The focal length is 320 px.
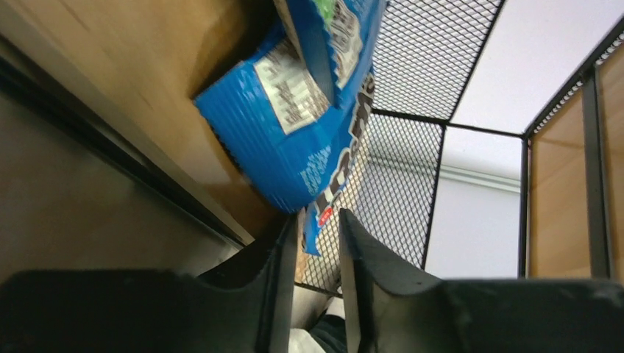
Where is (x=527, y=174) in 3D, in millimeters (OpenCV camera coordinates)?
(162, -2, 244)

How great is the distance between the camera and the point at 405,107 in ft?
0.89

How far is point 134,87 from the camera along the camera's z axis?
0.172ft

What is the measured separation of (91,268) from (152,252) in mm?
19

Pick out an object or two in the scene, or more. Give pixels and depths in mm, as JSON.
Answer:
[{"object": "blue bag", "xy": [294, 125], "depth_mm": 82}]

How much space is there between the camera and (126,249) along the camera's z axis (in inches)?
3.07

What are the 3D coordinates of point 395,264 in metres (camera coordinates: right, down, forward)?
(0.020, 0.022, 0.080)

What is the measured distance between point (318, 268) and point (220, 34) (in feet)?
0.60

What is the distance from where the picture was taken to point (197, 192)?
0.08 metres

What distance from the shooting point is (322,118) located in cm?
8.8

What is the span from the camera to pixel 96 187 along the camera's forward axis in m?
0.07

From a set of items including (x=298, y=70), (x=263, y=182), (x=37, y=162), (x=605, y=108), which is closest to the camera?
(x=37, y=162)

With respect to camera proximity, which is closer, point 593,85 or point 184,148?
point 184,148

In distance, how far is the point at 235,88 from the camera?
6.7 cm

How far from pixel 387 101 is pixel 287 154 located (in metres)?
0.20

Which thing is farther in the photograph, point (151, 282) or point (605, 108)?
point (605, 108)

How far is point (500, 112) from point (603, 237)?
0.46m

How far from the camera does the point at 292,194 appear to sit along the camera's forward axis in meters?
0.11
